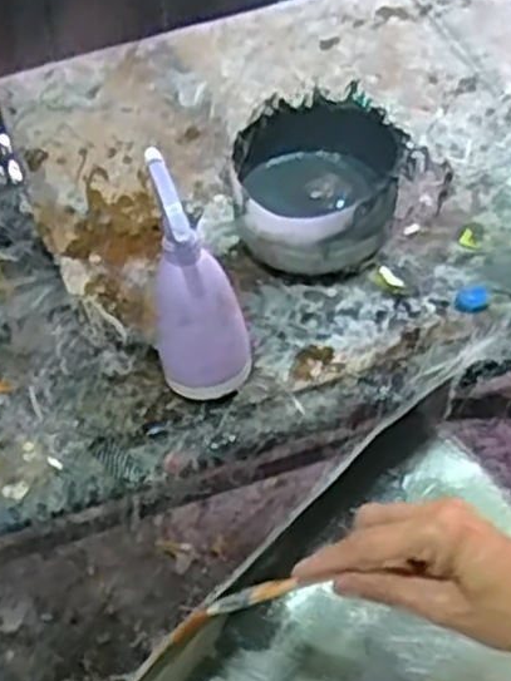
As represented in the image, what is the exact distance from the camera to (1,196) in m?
1.051

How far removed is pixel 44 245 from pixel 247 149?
0.807ft

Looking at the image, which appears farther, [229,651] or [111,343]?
[111,343]

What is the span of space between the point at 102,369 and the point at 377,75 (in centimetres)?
52.5

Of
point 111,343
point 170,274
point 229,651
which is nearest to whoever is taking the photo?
point 229,651

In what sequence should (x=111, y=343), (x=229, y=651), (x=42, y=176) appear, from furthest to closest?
(x=42, y=176) > (x=111, y=343) > (x=229, y=651)

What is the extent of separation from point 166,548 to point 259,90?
2.586ft

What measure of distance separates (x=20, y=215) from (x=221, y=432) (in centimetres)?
38.3

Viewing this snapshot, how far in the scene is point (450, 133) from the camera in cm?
107.7

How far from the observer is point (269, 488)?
62.03 inches

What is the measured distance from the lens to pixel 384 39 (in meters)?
1.175

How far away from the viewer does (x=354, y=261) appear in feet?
3.076

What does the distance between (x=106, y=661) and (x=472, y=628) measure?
1.098 meters

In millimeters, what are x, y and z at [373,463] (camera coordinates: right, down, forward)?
(78, 83, 593)

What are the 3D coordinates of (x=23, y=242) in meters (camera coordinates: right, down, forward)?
(-0.260, -0.107, 1.010)

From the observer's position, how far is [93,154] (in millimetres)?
1073

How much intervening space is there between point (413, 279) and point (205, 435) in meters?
0.280

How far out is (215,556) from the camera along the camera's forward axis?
1526 millimetres

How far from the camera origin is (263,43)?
119.1 centimetres

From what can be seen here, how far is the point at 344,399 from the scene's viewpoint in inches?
33.48

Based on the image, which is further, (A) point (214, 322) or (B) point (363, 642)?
(A) point (214, 322)

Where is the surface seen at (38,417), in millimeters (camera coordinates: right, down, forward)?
(-211, 75, 855)
